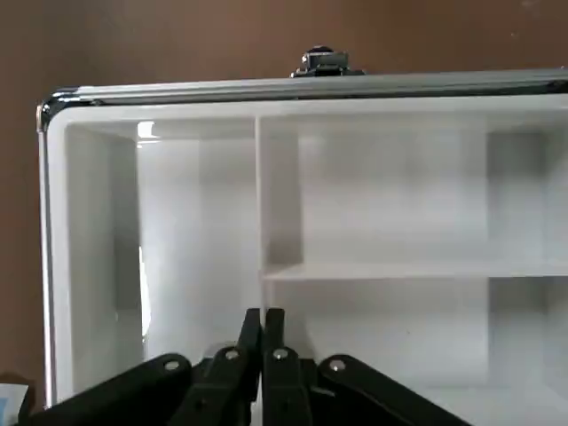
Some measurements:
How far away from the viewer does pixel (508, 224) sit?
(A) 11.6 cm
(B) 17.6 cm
B

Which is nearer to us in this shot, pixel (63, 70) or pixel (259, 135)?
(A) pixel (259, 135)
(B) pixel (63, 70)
A

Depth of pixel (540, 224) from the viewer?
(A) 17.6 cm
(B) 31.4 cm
A

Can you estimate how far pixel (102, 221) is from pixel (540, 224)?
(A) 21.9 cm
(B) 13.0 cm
A

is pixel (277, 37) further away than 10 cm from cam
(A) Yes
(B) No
A

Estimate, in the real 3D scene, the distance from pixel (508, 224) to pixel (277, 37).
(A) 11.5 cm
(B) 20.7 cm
B

